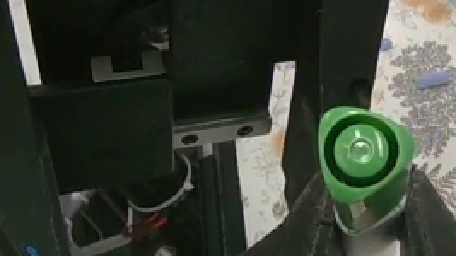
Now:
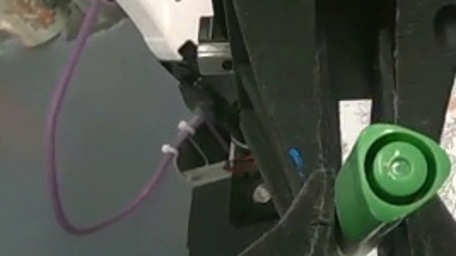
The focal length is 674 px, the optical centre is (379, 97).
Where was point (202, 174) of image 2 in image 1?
[98, 246]
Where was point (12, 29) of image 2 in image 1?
out of view
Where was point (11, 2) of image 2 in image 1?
out of view
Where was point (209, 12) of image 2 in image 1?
hidden
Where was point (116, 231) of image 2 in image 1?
out of view
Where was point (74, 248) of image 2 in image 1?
out of view
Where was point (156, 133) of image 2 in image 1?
hidden
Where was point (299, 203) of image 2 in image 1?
on the gripper
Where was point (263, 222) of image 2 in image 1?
out of view
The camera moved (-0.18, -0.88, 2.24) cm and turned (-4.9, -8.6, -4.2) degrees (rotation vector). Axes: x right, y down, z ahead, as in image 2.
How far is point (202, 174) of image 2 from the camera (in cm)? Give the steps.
In image 1: (98, 246)
Lens distortion: small
With the camera's turn undone = (98, 246) rotated by (4.9, 8.6, 4.2) degrees = (206, 165)
Shift in y = 165 - 174 = -9 px, too small to triangulate
Depth by eye ≈ 63.3 cm
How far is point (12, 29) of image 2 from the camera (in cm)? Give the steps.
In image 1: out of view, so can't triangulate
Depth by eye ≈ 86.0 cm
